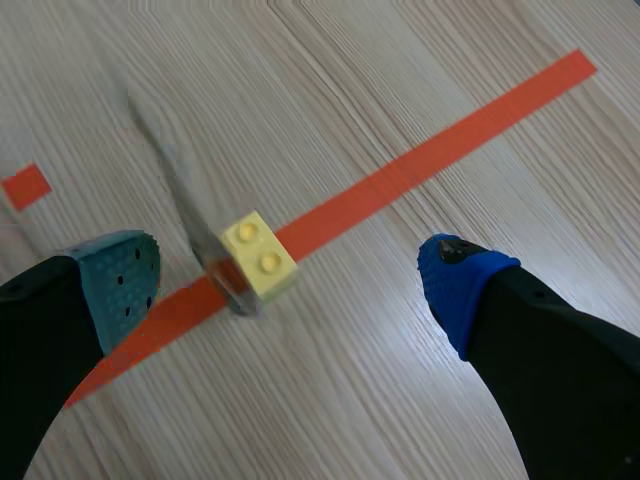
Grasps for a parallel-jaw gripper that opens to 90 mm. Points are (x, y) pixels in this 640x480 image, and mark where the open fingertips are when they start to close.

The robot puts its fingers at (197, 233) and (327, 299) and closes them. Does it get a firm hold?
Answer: Yes

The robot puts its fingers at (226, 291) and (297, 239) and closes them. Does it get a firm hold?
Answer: Yes

